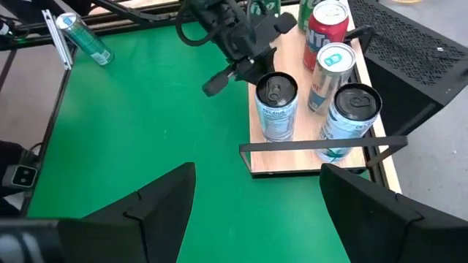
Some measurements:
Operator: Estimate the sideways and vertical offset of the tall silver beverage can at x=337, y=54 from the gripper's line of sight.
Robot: 13.5 cm to the right and 4.1 cm up.
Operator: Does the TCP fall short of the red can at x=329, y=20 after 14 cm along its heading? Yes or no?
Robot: Yes.
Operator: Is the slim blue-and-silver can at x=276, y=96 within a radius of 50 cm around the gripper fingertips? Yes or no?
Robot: Yes.
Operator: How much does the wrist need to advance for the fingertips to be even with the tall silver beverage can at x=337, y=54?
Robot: Around 26.2 cm.
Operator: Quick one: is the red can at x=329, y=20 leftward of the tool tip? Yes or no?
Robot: No.
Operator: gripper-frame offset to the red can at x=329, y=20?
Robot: 13.9 cm to the right, 9.0 cm up and 32.3 cm forward.
